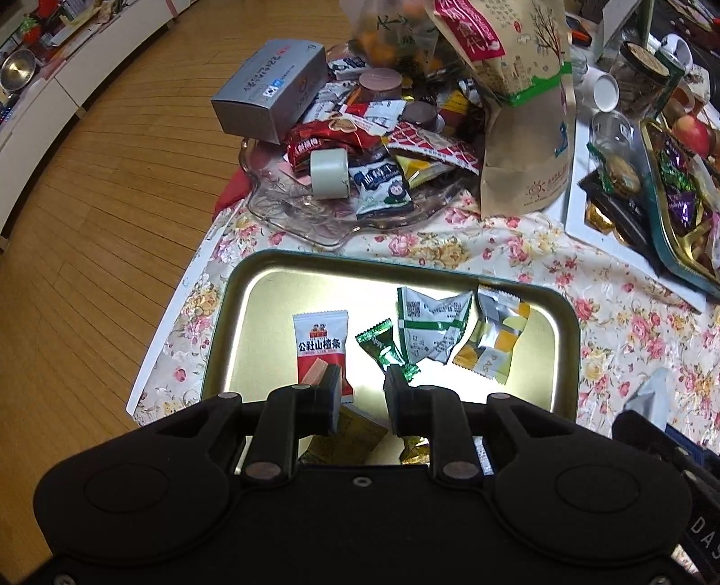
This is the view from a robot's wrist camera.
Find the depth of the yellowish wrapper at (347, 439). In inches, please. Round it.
9 in
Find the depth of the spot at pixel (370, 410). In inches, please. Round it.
10 in
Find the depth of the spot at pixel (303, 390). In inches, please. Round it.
4 in
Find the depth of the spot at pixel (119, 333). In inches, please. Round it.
24 in
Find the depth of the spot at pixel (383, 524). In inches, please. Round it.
2 in
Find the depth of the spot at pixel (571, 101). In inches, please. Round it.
10 in
